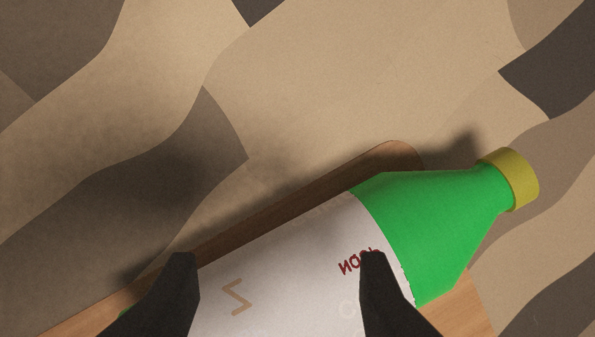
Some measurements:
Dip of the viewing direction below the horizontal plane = 73°
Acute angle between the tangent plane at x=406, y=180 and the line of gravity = 14°
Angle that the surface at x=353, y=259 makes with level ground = 33°
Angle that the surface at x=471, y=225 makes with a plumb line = 64°
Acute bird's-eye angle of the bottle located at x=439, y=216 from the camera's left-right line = 25°
